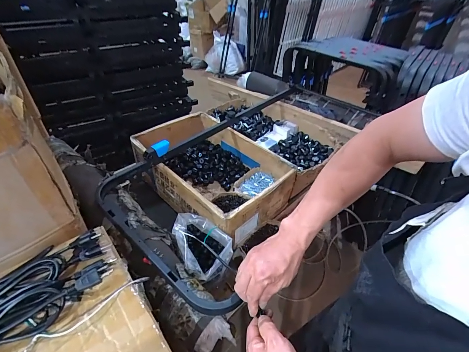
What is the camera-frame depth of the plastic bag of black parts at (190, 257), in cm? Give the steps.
Opposite edges: (201, 216), (201, 281)
True size across the line of sight ≈ 17.4 cm
Size in pixels = 281 − 216 = 65 px
Focal length ≈ 260 px
Distance = focal length × true size / size in pixels = 260 × 17.4 / 65 = 69.6 cm
